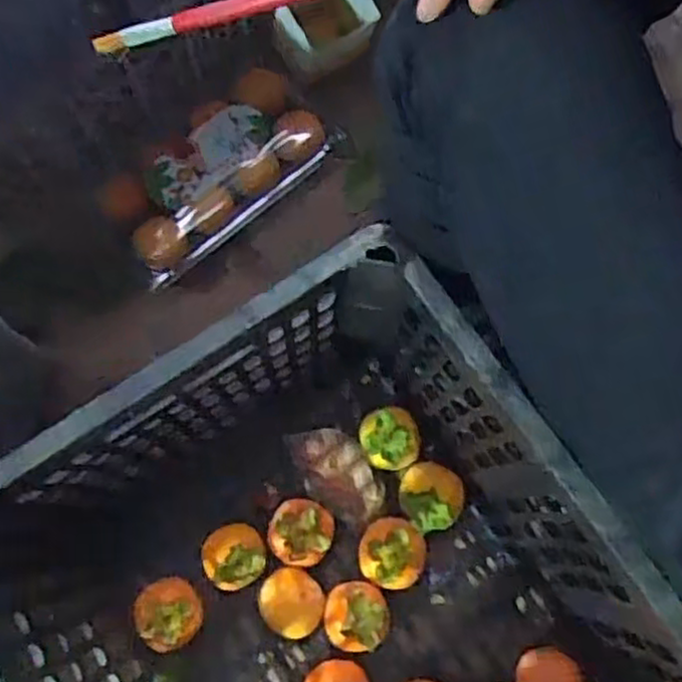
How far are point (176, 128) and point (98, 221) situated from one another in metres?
0.129

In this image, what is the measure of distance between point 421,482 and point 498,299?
28.1 centimetres

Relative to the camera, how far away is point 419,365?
57.1 centimetres

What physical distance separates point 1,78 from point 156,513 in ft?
1.264

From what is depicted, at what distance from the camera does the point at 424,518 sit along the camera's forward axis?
0.655 metres

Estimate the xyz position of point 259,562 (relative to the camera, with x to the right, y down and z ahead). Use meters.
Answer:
(-0.071, 0.193, 0.643)

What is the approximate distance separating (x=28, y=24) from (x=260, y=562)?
0.474m

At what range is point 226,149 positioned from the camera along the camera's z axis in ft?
2.394

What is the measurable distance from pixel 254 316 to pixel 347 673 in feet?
1.167

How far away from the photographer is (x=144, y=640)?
61.3 centimetres

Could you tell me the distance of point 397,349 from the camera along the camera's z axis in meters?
0.597

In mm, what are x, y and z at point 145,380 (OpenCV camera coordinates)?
(-118, 23, 439)

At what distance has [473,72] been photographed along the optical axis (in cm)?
35.6

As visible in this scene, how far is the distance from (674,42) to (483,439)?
0.509 meters

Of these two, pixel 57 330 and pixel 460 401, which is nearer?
pixel 460 401

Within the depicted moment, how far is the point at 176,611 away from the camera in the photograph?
0.629m

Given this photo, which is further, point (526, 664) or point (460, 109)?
point (526, 664)

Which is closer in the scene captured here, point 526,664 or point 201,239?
point 526,664

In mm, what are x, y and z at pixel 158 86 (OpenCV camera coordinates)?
(-175, -244, 695)

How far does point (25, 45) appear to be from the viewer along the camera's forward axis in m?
0.565

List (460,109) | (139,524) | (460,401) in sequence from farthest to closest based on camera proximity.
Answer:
(139,524)
(460,401)
(460,109)

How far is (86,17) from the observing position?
58.1 cm

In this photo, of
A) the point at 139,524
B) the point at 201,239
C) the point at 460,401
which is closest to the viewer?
the point at 460,401
